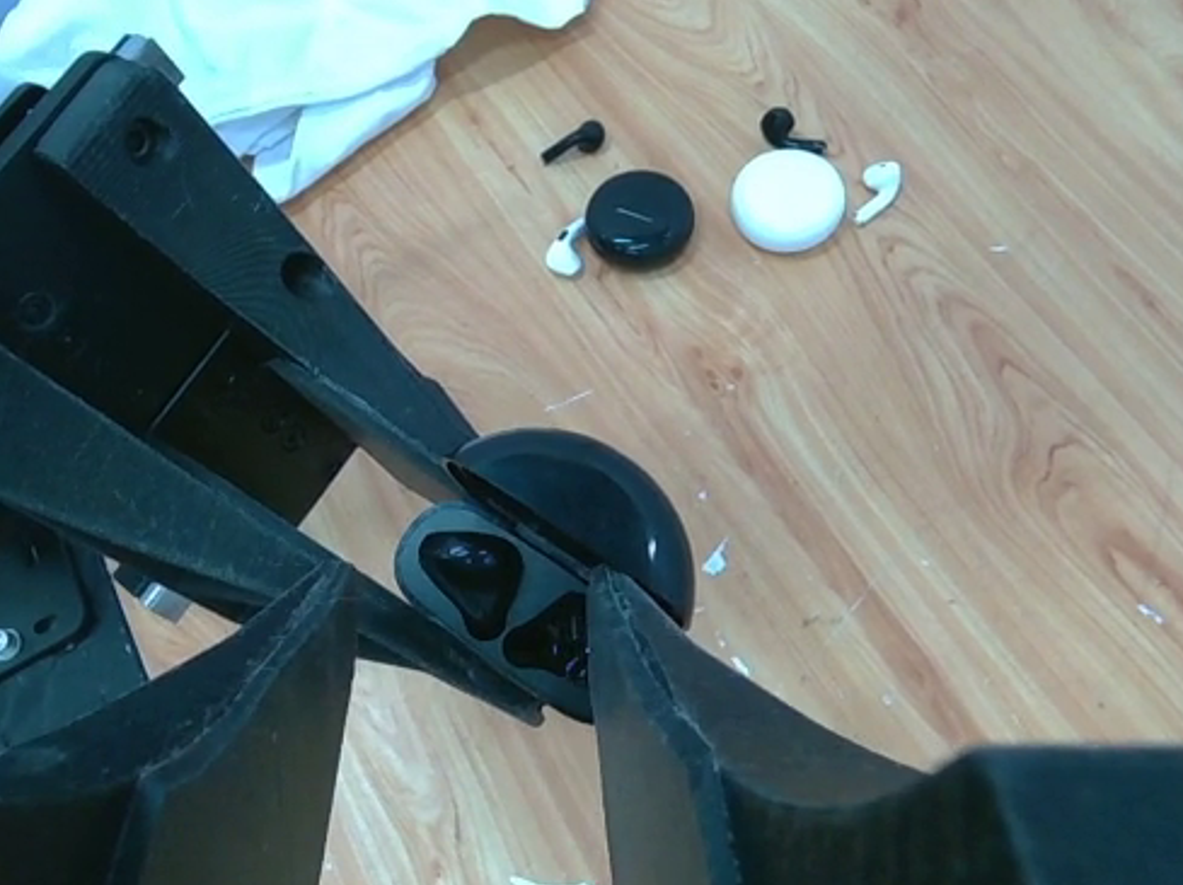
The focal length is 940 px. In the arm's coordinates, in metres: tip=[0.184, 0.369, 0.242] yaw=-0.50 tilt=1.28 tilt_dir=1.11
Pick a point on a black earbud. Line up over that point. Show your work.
Black earbud: pixel (777, 122)
Where the gripper would land: (477, 604)
Offset right in the picture ≈ 0.105 m
Offset up in the picture ≈ 0.281 m
Picture right, in the arm's axes = (cos(yaw), sin(yaw)) = (cos(-0.50), sin(-0.50)) = (0.878, -0.479)
Picture up, in the arm's axes = (-sin(yaw), cos(yaw)) = (0.479, 0.878)
Move = offset right × picture right + offset up × picture up = 0.105 × (0.878, -0.479) + 0.281 × (0.479, 0.878) = (0.227, 0.196) m
Goal = tip + move = (0.184, 0.369) + (0.227, 0.196) = (0.411, 0.565) m
Distance to move = √(0.227² + 0.196²) = 0.300 m
Lined up before moving (within 0.02 m)? 0.300 ≥ 0.02, so no
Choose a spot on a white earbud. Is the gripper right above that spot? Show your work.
White earbud: pixel (881, 177)
Where the gripper would land: (477, 604)
Offset right in the picture ≈ 0.149 m
Offset up in the picture ≈ 0.249 m
Picture right, in the arm's axes = (cos(yaw), sin(yaw)) = (cos(-0.50), sin(-0.50)) = (0.878, -0.479)
Picture up, in the arm's axes = (-sin(yaw), cos(yaw)) = (0.479, 0.878)
Move = offset right × picture right + offset up × picture up = 0.149 × (0.878, -0.479) + 0.249 × (0.479, 0.878) = (0.250, 0.147) m
Goal = tip + move = (0.184, 0.369) + (0.250, 0.147) = (0.434, 0.516) m
Distance to move = √(0.250² + 0.147²) = 0.290 m
Lined up (within 0.02 m)? 0.290 ≥ 0.02, so no
